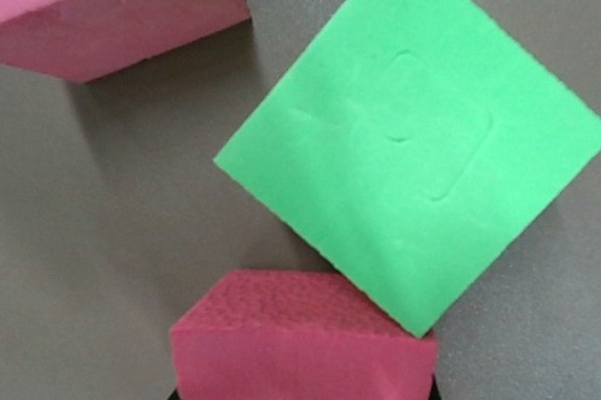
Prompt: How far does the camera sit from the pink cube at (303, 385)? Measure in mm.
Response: I'd say 125 mm.

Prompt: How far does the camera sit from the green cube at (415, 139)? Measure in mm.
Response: I'd say 119 mm.

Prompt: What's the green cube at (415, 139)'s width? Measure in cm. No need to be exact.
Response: Roughly 6 cm.

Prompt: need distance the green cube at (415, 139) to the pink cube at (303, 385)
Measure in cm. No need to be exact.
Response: I get 6 cm.

